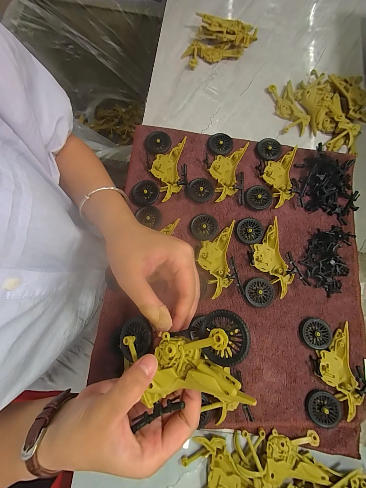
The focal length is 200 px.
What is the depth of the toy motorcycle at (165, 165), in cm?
29.6
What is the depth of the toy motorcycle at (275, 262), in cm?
27.5
